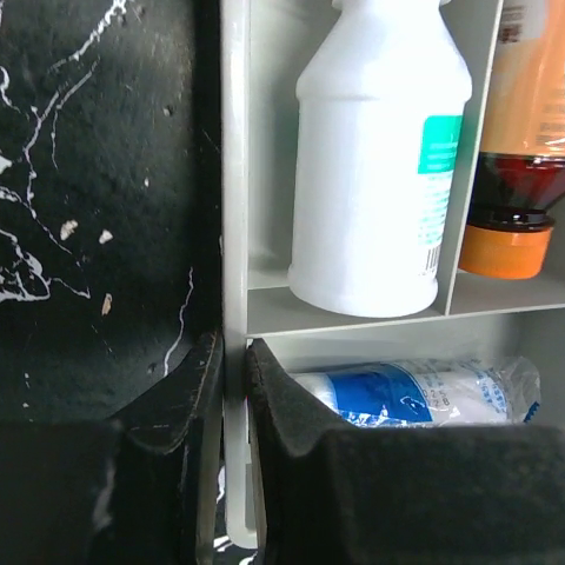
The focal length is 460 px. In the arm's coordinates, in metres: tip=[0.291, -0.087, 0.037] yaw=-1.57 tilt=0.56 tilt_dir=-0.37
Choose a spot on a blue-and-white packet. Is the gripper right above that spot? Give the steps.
Blue-and-white packet: pixel (413, 389)
Spot straight below the gripper: (221, 317)
Gap right in the picture: about 0.068 m
Gap up in the picture: about -0.025 m
Picture right, in the arm's axes = (cos(yaw), sin(yaw)) = (cos(-1.57), sin(-1.57)) = (0.001, -1.000)
Picture up, in the arm's axes = (-sin(yaw), cos(yaw)) = (1.000, 0.001)
Move = gap right * picture right + gap up * picture up = 0.068 * (0.001, -1.000) + (-0.025) * (1.000, 0.001) = (-0.025, -0.068) m
Target = tip + move = (0.291, -0.087) + (-0.025, -0.068) = (0.266, -0.155) m
Distance to move = sqrt((-0.025)^2 + (-0.068)^2) = 0.072 m
Lined up (within 0.02 m)? 0.072 >= 0.02, so no
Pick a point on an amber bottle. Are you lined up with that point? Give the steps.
Amber bottle: pixel (531, 141)
Spot straight below the gripper: (221, 317)
Gap right in the picture: about 0.080 m
Gap up in the picture: about 0.064 m
Picture right, in the arm's axes = (cos(yaw), sin(yaw)) = (cos(-1.57), sin(-1.57)) = (0.001, -1.000)
Picture up, in the arm's axes = (-sin(yaw), cos(yaw)) = (1.000, 0.001)
Move = gap right * picture right + gap up * picture up = 0.080 * (0.001, -1.000) + 0.064 * (1.000, 0.001) = (0.064, -0.080) m
Target = tip + move = (0.291, -0.087) + (0.064, -0.080) = (0.355, -0.167) m
Distance to move = sqrt(0.064^2 + (-0.080)^2) = 0.102 m
Lined up (within 0.02 m)? 0.102 >= 0.02, so no
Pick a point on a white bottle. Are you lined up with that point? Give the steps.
White bottle: pixel (378, 165)
Spot straight below the gripper: (221, 317)
Gap right in the picture: about 0.032 m
Gap up in the picture: about 0.058 m
Picture right, in the arm's axes = (cos(yaw), sin(yaw)) = (cos(-1.57), sin(-1.57)) = (0.001, -1.000)
Picture up, in the arm's axes = (-sin(yaw), cos(yaw)) = (1.000, 0.001)
Move = gap right * picture right + gap up * picture up = 0.032 * (0.001, -1.000) + 0.058 * (1.000, 0.001) = (0.058, -0.032) m
Target = tip + move = (0.291, -0.087) + (0.058, -0.032) = (0.349, -0.119) m
Distance to move = sqrt(0.058^2 + (-0.032)^2) = 0.066 m
Lined up (within 0.02 m)? 0.066 >= 0.02, so no
